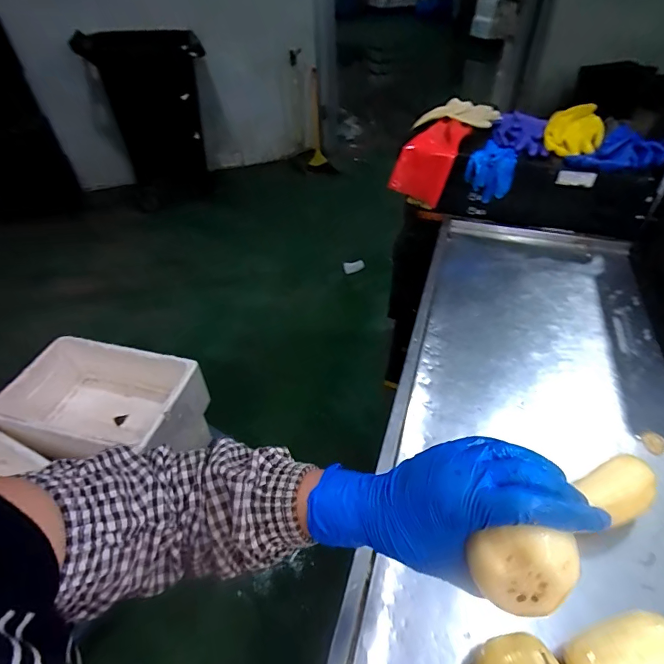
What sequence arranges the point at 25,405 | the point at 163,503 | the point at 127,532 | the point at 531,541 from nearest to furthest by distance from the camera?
the point at 531,541 < the point at 127,532 < the point at 163,503 < the point at 25,405

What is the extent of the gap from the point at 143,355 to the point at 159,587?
1.01 m

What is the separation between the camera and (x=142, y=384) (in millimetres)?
1324

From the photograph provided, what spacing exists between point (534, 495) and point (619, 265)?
0.94 m

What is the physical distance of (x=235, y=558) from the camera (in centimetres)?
34.0

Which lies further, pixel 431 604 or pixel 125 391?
pixel 125 391

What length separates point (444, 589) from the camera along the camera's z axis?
1.683 ft

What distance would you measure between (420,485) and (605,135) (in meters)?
1.07

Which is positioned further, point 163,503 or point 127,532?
point 163,503

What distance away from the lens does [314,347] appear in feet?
6.48

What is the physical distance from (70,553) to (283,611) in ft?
3.67

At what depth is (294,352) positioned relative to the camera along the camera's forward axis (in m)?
2.00

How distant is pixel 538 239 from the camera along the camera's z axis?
3.424 feet

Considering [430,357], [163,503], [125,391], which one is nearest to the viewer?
[163,503]

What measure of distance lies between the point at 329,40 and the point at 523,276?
204.8 centimetres

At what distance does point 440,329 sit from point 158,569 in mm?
650

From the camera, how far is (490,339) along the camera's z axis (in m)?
0.82

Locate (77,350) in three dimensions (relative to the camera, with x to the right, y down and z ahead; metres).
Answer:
(-0.781, 0.056, 1.262)

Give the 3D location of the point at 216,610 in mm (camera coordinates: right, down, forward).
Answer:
(-330, 797, 1174)

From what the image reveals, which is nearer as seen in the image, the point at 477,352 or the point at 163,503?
the point at 163,503

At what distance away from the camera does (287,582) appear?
1.24 meters

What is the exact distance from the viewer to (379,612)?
495mm

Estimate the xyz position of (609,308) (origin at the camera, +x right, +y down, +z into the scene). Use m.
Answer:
(0.592, -0.050, 0.876)
